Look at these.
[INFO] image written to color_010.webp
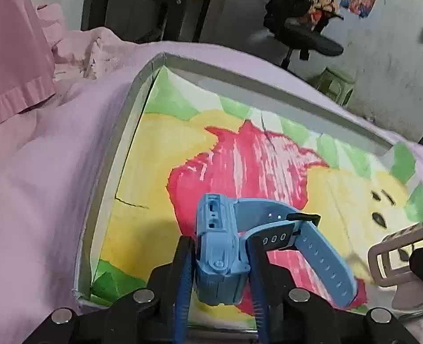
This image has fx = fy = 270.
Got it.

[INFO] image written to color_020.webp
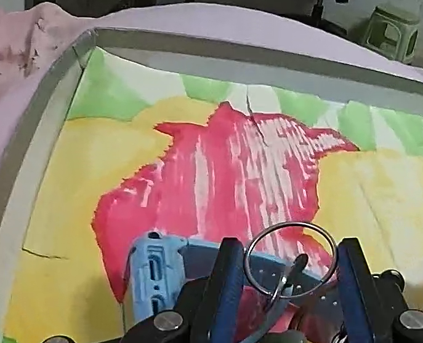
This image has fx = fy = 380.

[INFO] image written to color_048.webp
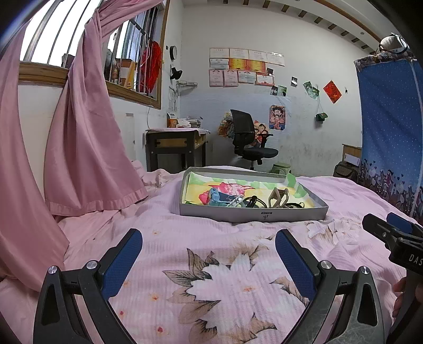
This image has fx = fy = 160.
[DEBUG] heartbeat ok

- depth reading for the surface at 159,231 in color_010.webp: 0.16 m
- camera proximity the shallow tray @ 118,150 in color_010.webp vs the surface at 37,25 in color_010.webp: The shallow tray @ 118,150 in color_010.webp
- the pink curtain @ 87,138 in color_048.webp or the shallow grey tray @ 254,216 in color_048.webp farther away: The pink curtain
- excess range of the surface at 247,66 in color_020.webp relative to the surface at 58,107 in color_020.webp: 0.07 m
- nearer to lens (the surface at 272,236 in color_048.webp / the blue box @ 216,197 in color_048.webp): The surface at 272,236 in color_048.webp
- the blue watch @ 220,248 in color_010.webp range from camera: 0.10 m
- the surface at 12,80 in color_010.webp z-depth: 0.34 m
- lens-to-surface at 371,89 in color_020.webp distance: 0.30 m
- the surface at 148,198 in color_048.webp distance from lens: 0.67 m
